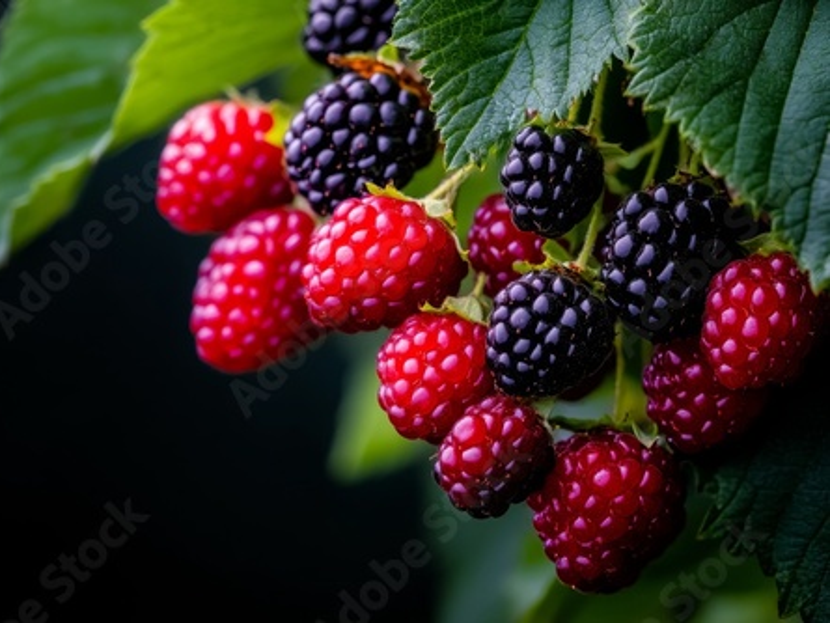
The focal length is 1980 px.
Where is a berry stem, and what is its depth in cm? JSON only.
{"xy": [590, 234], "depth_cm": 26.0}
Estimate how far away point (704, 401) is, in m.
0.253
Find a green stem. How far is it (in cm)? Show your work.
Location: (618, 373)
Opposite edges: (618, 321), (618, 422)
Span in pixels = 422 - 321 = 101 px
Real span: about 1.4 cm
Depth = focal length * real span / span in pixels = 1980 * 1.4 / 101 = 27.4 cm
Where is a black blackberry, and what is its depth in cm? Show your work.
Location: (668, 256)
Opposite edges: (633, 329), (704, 183)
Span in pixels = sqrt((704 - 633)^2 + (329 - 183)^2) = 162 px
Real span: about 2.0 cm
Depth = focal length * real span / span in pixels = 1980 * 2.0 / 162 = 24.4 cm
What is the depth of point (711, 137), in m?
0.238
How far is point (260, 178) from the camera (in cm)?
31.1
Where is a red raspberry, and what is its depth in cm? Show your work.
Location: (254, 291)
Opposite edges: (228, 372), (280, 206)
Span in pixels = sqrt((280 - 228)^2 + (372 - 206)^2) = 174 px
Real span: about 2.7 cm
Depth = focal length * real span / span in pixels = 1980 * 2.7 / 174 = 30.7 cm
